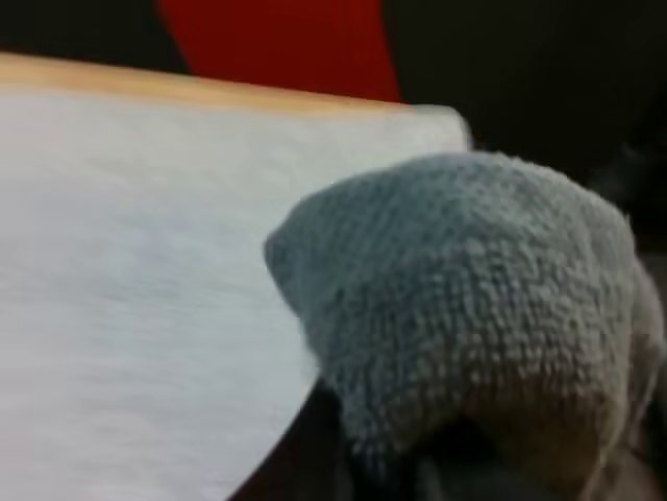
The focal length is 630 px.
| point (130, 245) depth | 0.481 m |
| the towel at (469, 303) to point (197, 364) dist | 0.378 m |
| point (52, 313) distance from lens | 0.443 m |
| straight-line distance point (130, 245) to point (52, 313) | 0.074 m |
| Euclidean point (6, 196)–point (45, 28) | 0.515 m |
